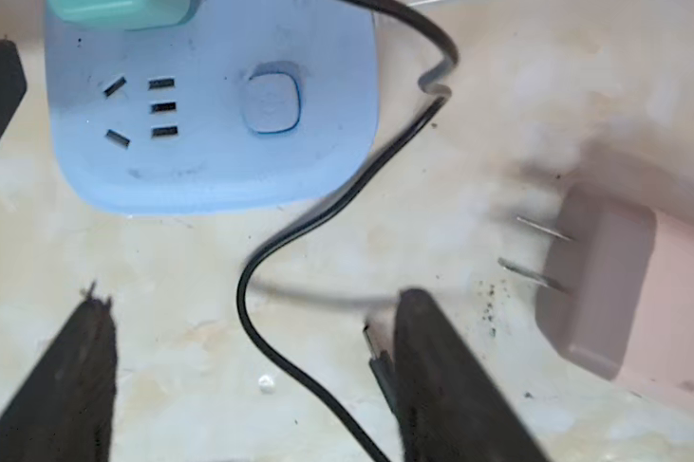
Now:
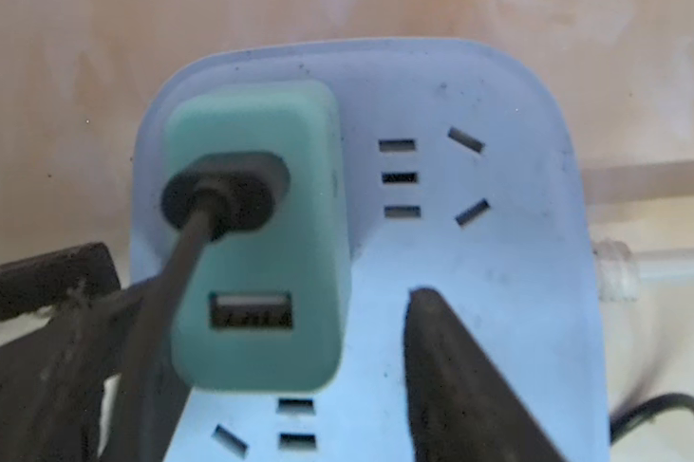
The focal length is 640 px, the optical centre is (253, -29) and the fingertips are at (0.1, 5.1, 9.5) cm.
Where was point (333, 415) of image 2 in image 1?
[190, 110]
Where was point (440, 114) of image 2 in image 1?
out of view
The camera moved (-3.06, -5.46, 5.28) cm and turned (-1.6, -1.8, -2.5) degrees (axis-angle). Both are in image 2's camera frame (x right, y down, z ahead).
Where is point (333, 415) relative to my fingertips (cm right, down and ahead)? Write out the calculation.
In image 1: (190, 110)
Lens distortion: small
Corrected for the turn = (190, 110) rotated by (1.6, 1.8, 2.5) degrees = (205, 89)
Parallax in y = 89 - 415 = -326 px
Pixels from centre = 89 - (-29) = 118 px
Depth = (focal length * move down - pixels from centre * move ahead) / parallax = (640 * (-5.46) - 118 * 5.28) / (-326) = (-3494.4 - 623.04) / (-326) = -4117.44 / (-326) = 12.6 cm
Right of the camera ~ 1.6 cm
Down from the camera ~ 8.2 cm
Offset = (right, down, depth) - fingertips = (1.6, 8.2, 12.6) - (0.1, 5.1, 9.5) = (1.5, 3.1, 3.1) cm
Between the fingers? no
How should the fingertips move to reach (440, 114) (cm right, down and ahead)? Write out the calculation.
In image 1: out of view, so can't triangulate
Depth ~ 13.7 cm
Right of the camera ~ 4.0 cm
Down from the camera ~ 2.9 cm
Offset = (right, down, depth) - fingertips = (4.0, 2.9, 13.7) - (0.1, 5.1, 9.5) = (3.9, -2.2, 4.2) cm
Between the fingers? no
